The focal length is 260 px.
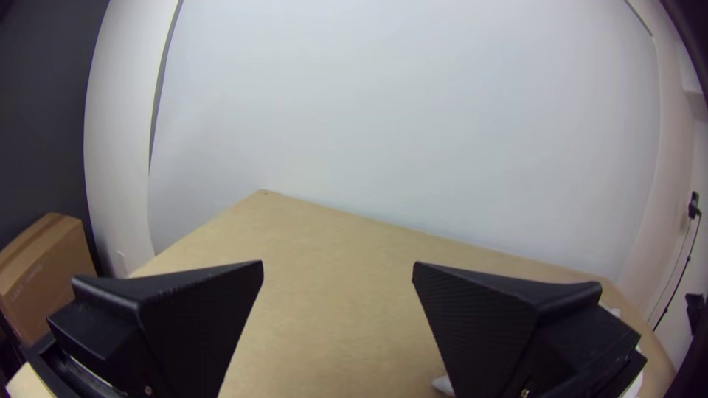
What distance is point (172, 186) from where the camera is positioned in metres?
0.63

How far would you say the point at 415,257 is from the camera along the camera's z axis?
0.44 metres

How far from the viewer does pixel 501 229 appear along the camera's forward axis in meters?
0.56

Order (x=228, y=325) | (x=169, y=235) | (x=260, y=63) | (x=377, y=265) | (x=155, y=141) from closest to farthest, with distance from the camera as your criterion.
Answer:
(x=228, y=325)
(x=377, y=265)
(x=260, y=63)
(x=155, y=141)
(x=169, y=235)

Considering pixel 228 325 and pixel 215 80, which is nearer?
pixel 228 325

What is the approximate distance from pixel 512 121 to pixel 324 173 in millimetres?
470

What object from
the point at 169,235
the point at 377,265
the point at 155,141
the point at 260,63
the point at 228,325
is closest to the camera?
the point at 228,325

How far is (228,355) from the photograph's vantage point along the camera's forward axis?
0.07 meters

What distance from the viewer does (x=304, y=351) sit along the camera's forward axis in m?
0.21

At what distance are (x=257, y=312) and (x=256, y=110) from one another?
46.0cm

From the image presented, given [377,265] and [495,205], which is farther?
[495,205]

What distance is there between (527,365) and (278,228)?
42.3 cm

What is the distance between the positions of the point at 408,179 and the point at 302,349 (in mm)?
436

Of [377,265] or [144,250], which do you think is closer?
[377,265]

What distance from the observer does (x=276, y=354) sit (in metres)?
0.20

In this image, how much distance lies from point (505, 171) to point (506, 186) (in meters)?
0.04

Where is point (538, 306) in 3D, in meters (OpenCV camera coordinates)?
(0.042, 0.022, 0.038)

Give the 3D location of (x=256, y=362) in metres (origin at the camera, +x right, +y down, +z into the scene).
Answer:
(-0.071, 0.141, 0.183)

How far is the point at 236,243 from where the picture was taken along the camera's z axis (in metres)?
0.35

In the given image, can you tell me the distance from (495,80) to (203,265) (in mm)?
667

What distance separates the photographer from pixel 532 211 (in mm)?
536

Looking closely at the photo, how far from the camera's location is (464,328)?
64 millimetres

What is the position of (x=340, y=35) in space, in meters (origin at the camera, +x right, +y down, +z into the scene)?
(0.005, -0.364, 0.473)
